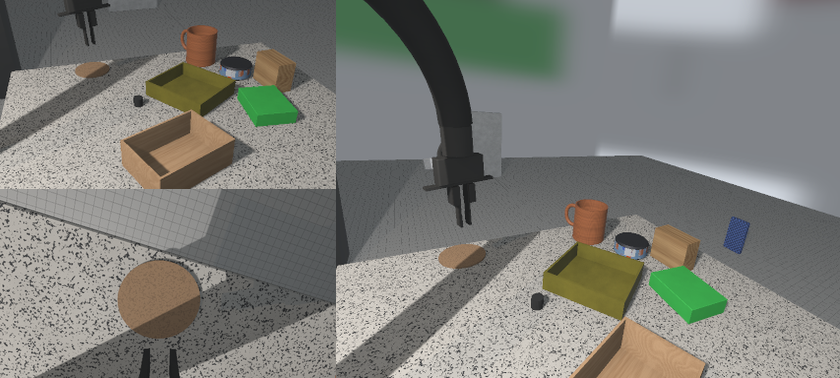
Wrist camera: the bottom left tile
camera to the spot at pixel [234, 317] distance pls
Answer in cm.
Maybe 20.4 cm.
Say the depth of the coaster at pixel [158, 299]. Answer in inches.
That's 7.3 in.
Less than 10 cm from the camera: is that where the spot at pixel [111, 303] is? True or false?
false
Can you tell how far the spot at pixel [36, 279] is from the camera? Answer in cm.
Depth: 17.4 cm.
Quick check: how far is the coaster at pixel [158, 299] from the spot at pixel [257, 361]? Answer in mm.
Around 160 mm, point to point.
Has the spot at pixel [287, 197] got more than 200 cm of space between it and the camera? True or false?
false
